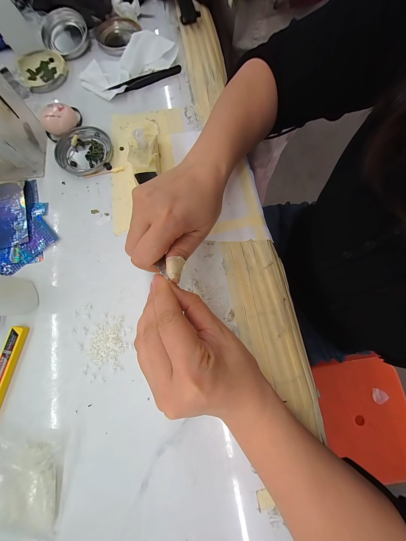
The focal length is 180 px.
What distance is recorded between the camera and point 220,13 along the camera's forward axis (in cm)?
35.1

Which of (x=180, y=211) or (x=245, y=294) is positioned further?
(x=245, y=294)

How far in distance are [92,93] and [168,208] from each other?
32.4 centimetres

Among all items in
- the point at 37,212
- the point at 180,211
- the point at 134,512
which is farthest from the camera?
the point at 37,212

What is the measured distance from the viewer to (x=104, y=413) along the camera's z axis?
0.640 feet

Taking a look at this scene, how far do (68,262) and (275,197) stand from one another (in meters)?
1.233

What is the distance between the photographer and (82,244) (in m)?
0.239

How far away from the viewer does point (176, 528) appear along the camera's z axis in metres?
0.173

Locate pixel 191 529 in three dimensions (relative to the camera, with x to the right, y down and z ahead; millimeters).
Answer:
(-11, 246, 173)

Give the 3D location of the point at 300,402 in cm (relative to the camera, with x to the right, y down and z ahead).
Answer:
(10.3, 13.9, 19.2)

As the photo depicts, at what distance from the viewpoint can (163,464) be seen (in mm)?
184

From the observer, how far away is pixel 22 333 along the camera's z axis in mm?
209

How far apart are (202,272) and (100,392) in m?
0.175

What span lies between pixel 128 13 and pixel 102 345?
56.0 cm

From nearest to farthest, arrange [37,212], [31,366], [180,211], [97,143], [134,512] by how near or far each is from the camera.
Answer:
1. [180,211]
2. [134,512]
3. [31,366]
4. [37,212]
5. [97,143]

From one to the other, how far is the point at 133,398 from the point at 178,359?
0.138 meters

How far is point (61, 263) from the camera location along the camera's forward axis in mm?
233

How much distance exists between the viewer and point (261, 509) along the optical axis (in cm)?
17.6

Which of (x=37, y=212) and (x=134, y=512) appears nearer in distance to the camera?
(x=134, y=512)

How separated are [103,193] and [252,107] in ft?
0.726

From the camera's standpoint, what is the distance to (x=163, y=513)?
0.174 metres

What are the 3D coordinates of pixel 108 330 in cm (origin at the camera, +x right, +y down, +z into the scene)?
(-11.0, 7.0, 21.3)

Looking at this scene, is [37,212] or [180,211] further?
[37,212]
